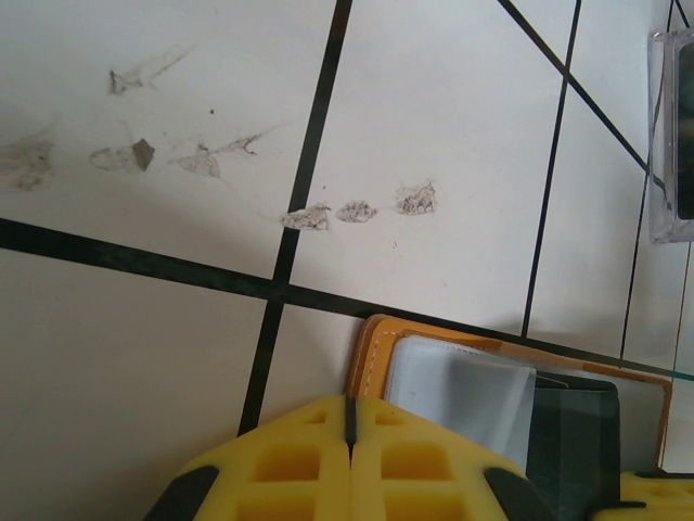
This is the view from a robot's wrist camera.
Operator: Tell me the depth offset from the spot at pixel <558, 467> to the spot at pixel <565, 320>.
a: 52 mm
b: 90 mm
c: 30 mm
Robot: a
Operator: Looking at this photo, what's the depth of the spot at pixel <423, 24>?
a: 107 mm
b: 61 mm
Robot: a
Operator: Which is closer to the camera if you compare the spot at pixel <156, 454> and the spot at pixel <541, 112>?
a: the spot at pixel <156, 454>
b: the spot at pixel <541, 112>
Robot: a
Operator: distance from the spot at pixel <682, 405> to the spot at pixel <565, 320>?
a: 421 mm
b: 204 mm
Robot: b
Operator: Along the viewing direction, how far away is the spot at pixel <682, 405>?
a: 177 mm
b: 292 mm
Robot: b
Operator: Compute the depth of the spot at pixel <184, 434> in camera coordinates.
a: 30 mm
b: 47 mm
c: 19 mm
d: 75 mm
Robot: d
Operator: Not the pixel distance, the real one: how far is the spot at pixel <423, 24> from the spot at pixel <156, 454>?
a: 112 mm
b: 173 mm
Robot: a
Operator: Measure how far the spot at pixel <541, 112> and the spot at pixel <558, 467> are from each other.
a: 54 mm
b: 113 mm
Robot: b
